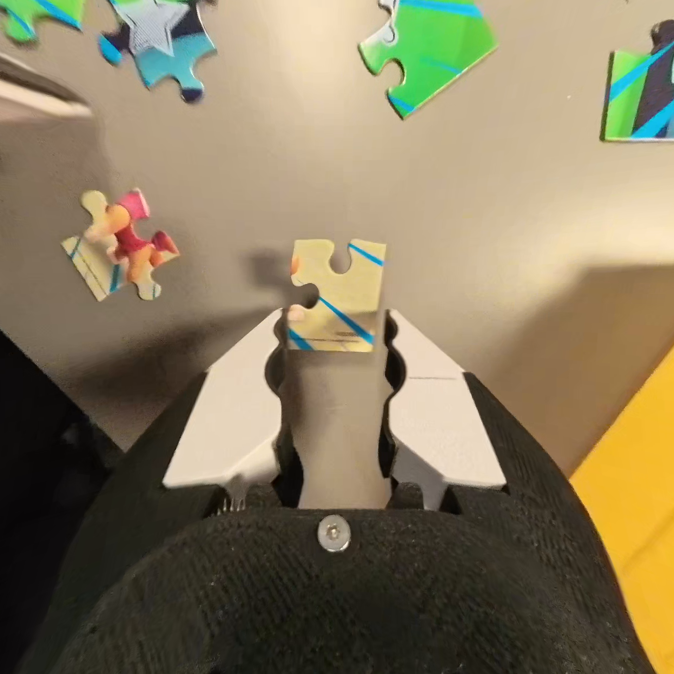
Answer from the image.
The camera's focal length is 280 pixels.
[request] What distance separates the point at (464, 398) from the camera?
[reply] Approx. 8 cm.
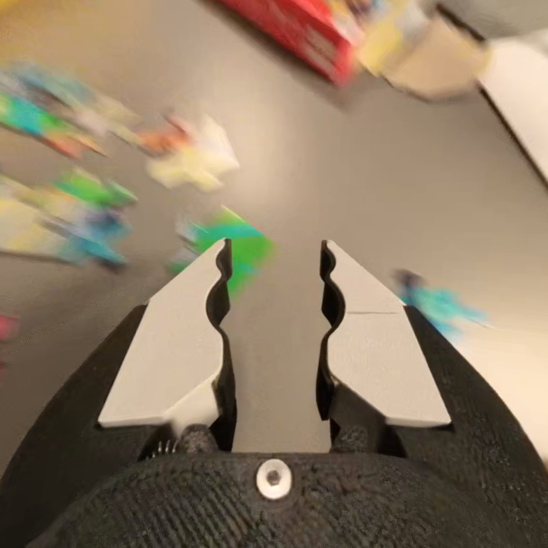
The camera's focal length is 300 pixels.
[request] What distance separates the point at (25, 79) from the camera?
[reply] Approx. 23 cm.
